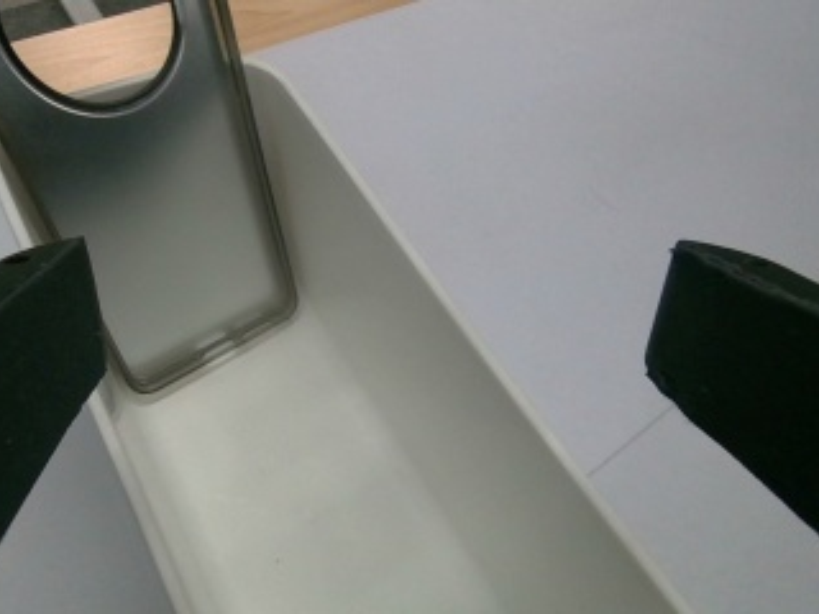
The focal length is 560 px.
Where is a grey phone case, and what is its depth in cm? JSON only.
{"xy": [139, 170], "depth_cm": 18.8}
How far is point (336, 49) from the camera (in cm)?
35.3
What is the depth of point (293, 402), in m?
0.23
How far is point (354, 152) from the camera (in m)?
0.31
